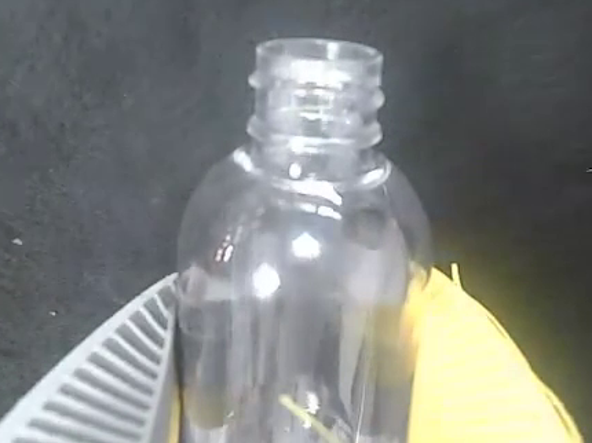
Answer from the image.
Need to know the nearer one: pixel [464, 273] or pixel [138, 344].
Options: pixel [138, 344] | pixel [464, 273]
pixel [138, 344]
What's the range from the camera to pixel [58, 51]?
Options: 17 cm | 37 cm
17 cm
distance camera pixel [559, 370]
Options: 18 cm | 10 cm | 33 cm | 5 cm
18 cm
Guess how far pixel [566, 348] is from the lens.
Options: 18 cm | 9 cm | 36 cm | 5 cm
18 cm
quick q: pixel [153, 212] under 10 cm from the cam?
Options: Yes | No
No
